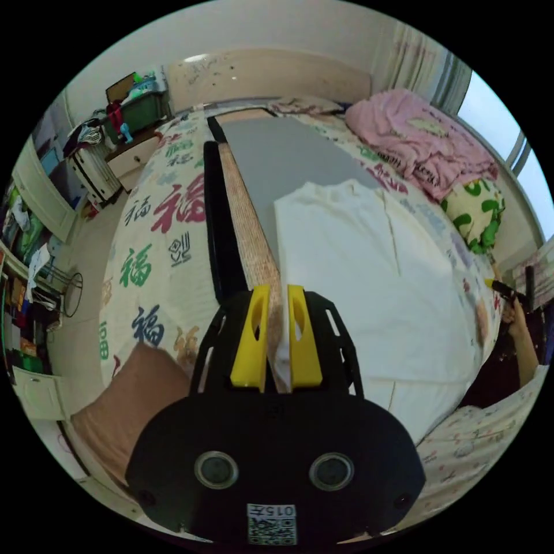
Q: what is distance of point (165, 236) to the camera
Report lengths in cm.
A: about 39.9 centimeters
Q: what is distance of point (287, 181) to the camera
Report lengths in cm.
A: about 49.6 centimeters
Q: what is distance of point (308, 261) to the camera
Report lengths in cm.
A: about 37.3 centimeters
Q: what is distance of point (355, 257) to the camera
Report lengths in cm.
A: about 38.7 centimeters
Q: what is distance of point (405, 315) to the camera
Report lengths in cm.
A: about 34.0 centimeters
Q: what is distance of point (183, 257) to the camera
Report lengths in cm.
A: about 37.1 centimeters
